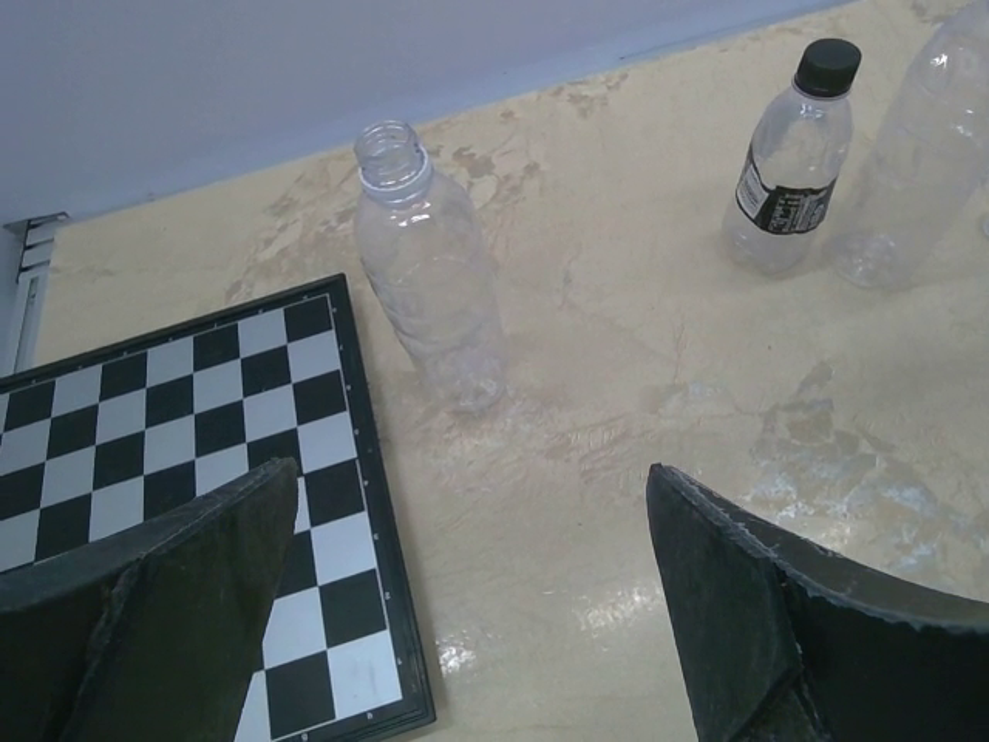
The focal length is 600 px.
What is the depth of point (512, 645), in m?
0.34
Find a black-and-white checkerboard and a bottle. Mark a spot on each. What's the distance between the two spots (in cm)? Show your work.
Black-and-white checkerboard: at (139, 425), depth ≈ 41.7 cm
Bottle: at (421, 243), depth ≈ 28.0 cm
Offset across the image ≈ 23.6 cm
Depth offset = 41.7 − 28.0 = 13.7 cm
Straight-line distance = √(offset across the image² + depth offset²) = √(23.6² + 13.7²) = 27.3 cm
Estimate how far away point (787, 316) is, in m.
0.42
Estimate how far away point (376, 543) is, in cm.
35.4
